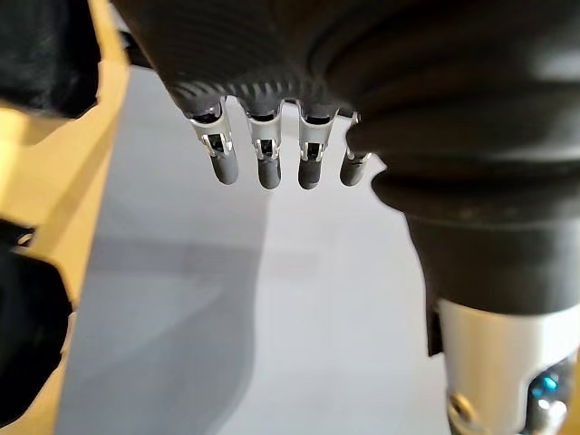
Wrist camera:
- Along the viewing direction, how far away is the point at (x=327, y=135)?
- Approximately 13.3 centimetres.
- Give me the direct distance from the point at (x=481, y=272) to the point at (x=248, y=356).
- Approximately 70.2 centimetres.
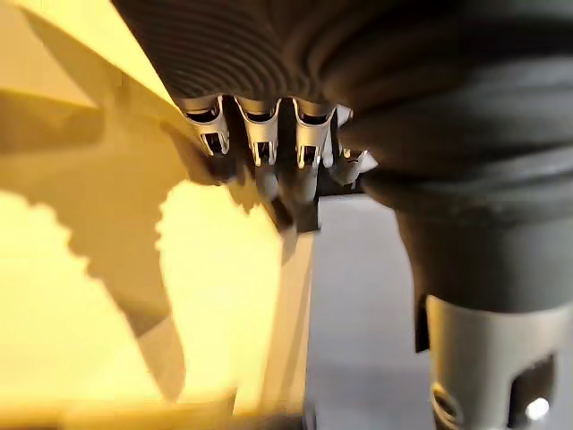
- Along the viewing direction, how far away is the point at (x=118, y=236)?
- Approximately 8.9 centimetres.
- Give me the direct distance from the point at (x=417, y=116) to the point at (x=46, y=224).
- Approximately 9.1 centimetres.
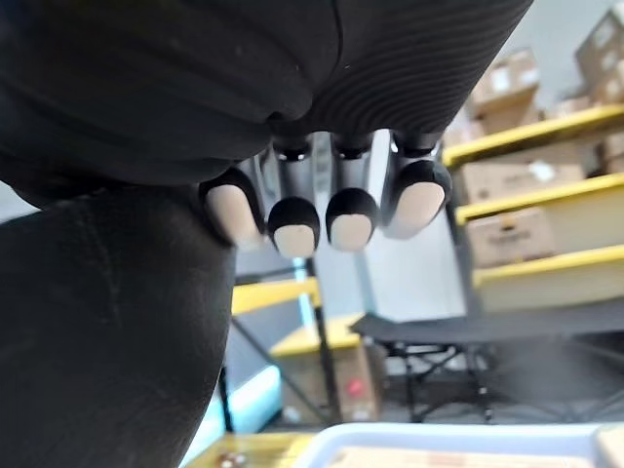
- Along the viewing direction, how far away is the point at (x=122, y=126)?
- Approximately 5.2 centimetres.
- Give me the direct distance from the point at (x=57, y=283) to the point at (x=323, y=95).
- Approximately 6.9 centimetres.
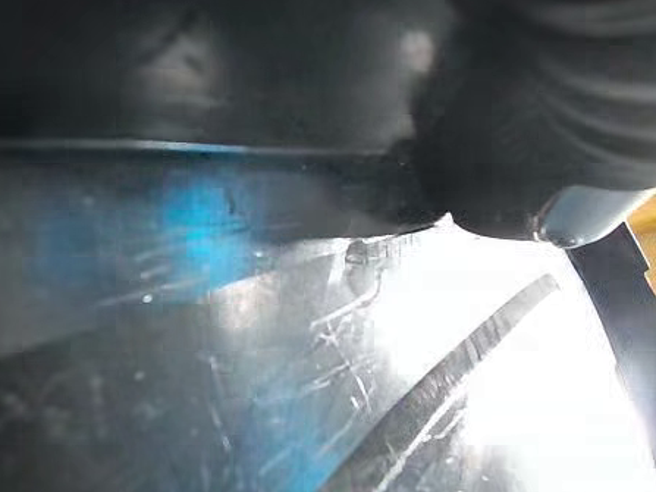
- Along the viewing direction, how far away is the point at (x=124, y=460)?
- Approximately 5.0 centimetres.
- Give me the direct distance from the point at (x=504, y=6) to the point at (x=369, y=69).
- Approximately 2.7 centimetres.
